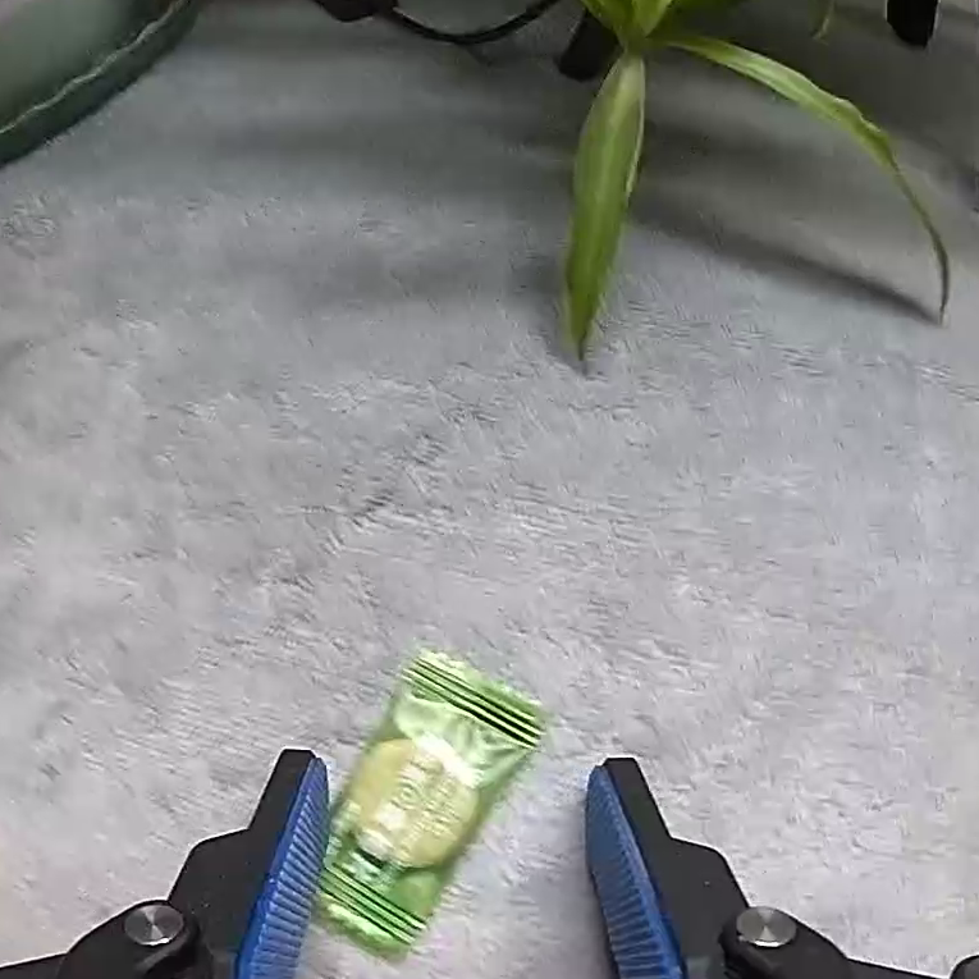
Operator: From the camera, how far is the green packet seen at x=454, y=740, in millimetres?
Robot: 130 mm
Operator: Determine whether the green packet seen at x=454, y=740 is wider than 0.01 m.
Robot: yes
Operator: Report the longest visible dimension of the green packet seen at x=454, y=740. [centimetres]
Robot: 4.9 cm
